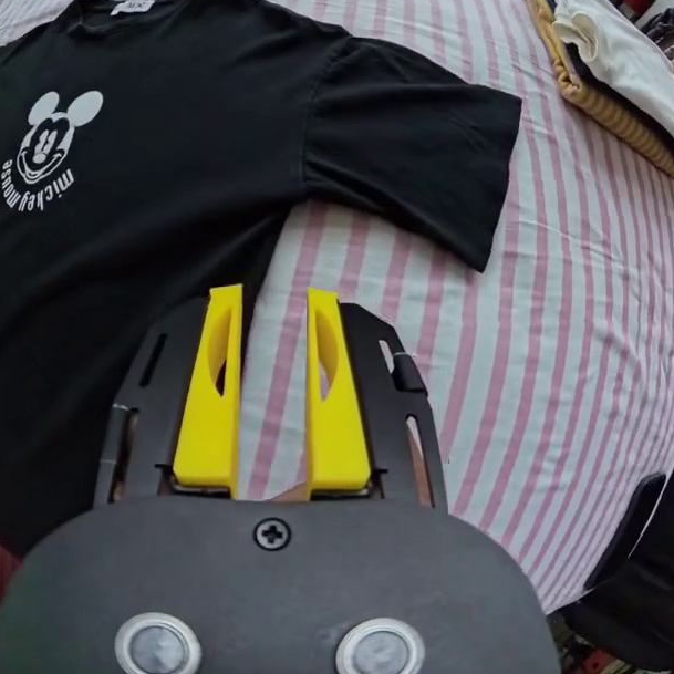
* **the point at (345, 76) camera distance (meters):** 0.236
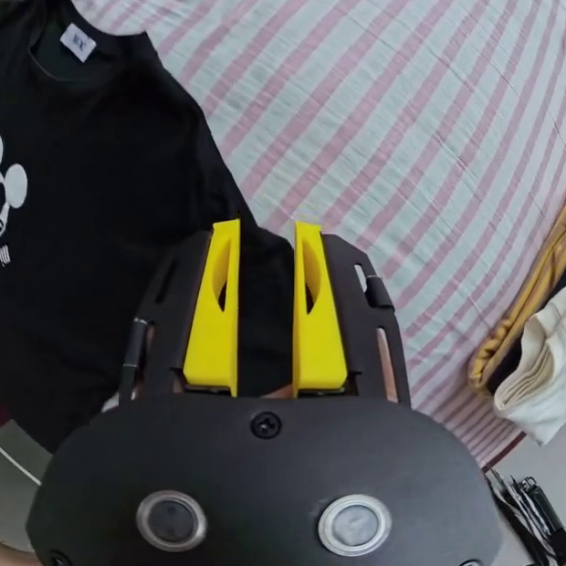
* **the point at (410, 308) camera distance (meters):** 0.274
